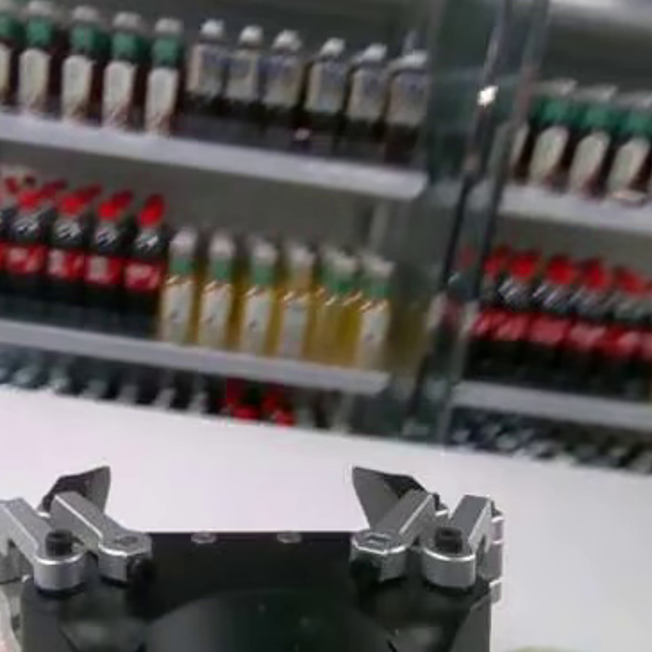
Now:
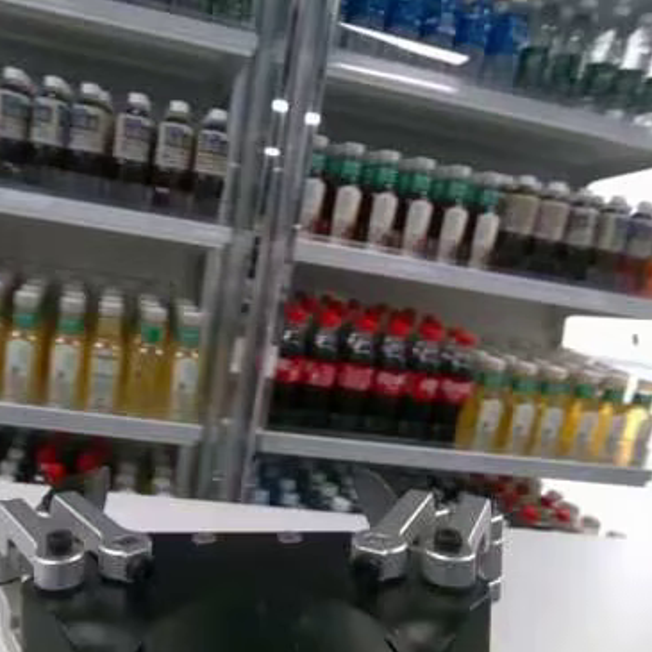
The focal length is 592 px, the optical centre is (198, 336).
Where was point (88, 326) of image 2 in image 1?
[278, 278]
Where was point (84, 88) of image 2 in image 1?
[281, 38]
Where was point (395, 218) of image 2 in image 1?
[601, 162]
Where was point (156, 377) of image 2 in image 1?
[339, 328]
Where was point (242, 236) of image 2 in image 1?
[435, 186]
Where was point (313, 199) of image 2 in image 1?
[511, 144]
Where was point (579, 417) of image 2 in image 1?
out of view
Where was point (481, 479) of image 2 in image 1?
out of view
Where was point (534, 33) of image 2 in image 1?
out of view
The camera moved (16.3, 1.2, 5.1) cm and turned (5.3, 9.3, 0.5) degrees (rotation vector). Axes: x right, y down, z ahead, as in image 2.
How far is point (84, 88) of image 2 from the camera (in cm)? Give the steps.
Same point in image 1: (281, 38)
Lens distortion: small
Corrected for the turn = (281, 38) rotated by (-5.3, -9.3, -0.5) degrees = (181, 106)
Parallax in x = 181 − 84 = 97 px
Pixels from centre = 181 − 198 = -17 px
Depth = (focal length × move right − pixels from centre × move ahead) / parallax = (592 × 16.3 − (-17) × 5.1) / 97 = (9649.6 − (-86.7)) / 97 = 9736.3 / 97 = 100.4 cm
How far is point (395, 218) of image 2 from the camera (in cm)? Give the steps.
Same point in image 1: (601, 162)
Lens distortion: small
Corrected for the turn = (601, 162) rotated by (-5.3, -9.3, -0.5) degrees = (466, 230)
Parallax in x = 466 − 395 = 71 px
Pixels from centre = 466 − 198 = 268 px
Depth = (focal length × move right − pixels from centre × move ahead) / parallax = (592 × 16.3 − 268 × 5.1) / 71 = (9649.6 − 1366.8) / 71 = 8282.8 / 71 = 116.7 cm
